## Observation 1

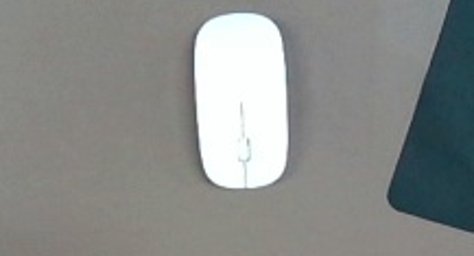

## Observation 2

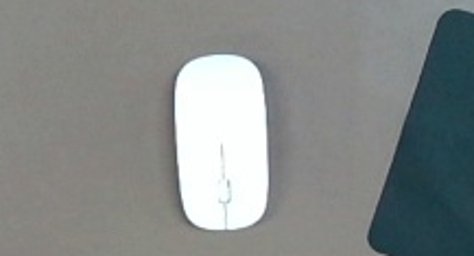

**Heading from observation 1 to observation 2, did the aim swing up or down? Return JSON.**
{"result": "up"}

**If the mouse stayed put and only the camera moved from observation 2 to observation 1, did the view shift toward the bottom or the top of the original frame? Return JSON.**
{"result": "the bottom"}

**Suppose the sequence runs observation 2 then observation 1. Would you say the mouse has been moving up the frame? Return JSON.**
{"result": "yes"}

